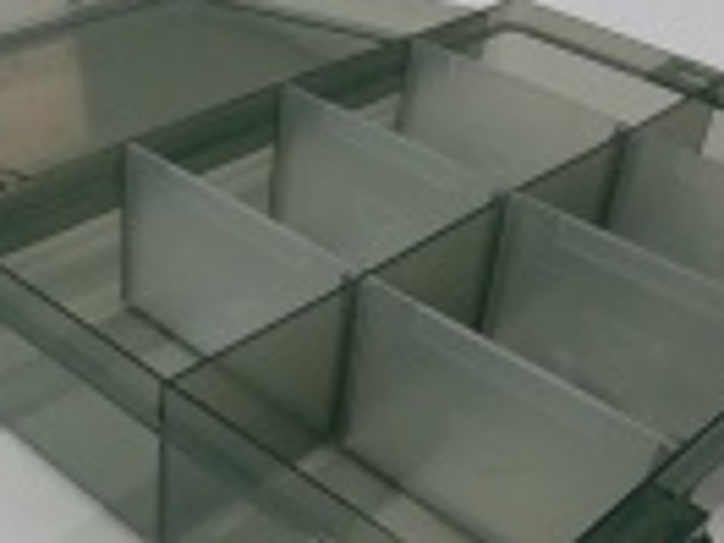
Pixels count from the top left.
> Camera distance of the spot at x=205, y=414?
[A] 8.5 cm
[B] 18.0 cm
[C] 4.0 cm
B
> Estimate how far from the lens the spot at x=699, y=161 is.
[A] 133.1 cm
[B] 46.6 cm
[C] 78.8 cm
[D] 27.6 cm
D
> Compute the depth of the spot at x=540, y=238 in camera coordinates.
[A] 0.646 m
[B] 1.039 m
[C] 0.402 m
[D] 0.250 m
D
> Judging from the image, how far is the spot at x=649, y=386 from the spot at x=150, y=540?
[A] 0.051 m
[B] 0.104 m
B
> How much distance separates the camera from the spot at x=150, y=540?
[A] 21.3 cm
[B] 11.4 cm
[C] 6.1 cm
A
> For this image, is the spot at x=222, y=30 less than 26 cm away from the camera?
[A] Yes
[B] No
B
